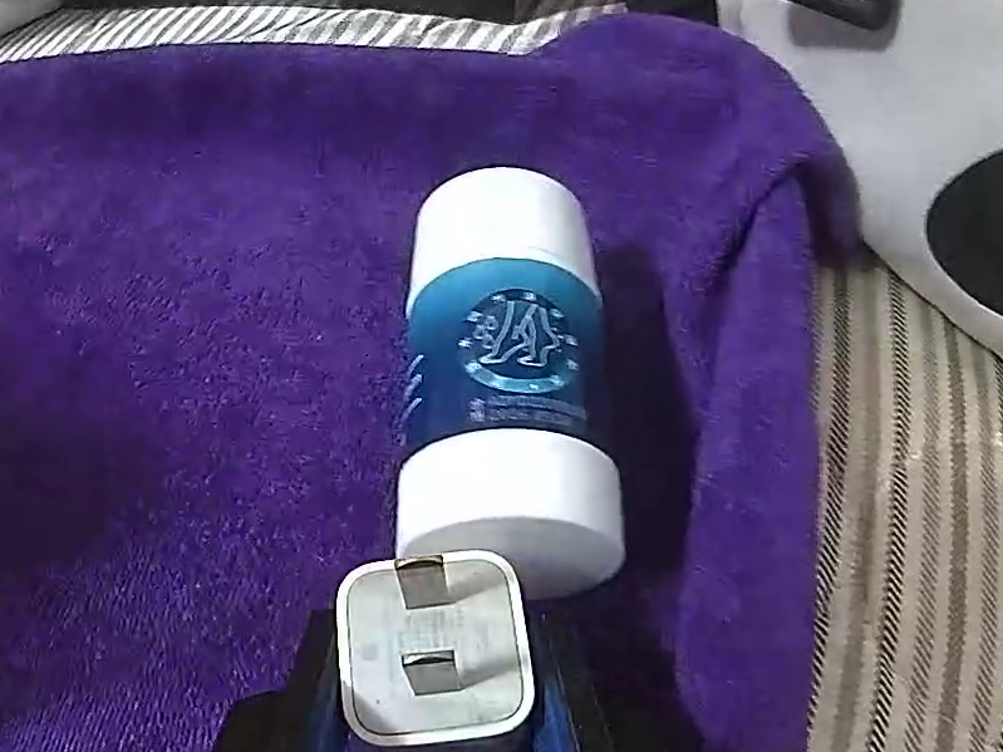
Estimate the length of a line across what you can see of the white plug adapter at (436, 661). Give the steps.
Actual size ~ 2.7 cm
Edge pixels: (341, 674), (530, 650)
Apparent size = sqrt((530 - 341)**2 + (674 - 650)**2) = 191 px
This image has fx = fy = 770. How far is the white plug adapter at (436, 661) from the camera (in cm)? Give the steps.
Distance from the camera = focal length * actual size / apparent size = 770 * 2.7 / 191 = 10.9 cm
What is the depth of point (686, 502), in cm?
14.0
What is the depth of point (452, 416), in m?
0.117
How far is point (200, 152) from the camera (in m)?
0.197
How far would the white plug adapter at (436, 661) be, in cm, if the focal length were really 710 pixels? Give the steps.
Distance from the camera = focal length * actual size / apparent size = 710 * 2.7 / 191 = 10.0 cm
